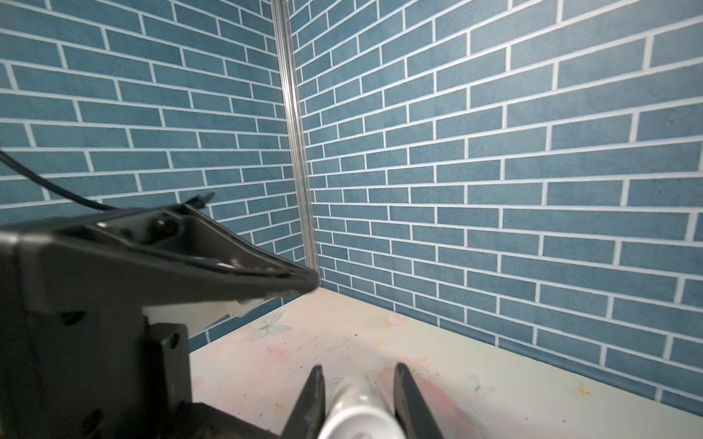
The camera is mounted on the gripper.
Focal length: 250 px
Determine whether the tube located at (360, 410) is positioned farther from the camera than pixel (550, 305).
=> no
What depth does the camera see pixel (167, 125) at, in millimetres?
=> Maybe 569 mm.
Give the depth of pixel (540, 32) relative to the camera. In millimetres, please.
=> I'd estimate 392 mm.
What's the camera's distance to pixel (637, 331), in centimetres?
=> Around 36.2 cm.
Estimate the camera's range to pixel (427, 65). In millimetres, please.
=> Approximately 514 mm.
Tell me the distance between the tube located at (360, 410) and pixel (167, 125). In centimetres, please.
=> Just about 68.2 cm.
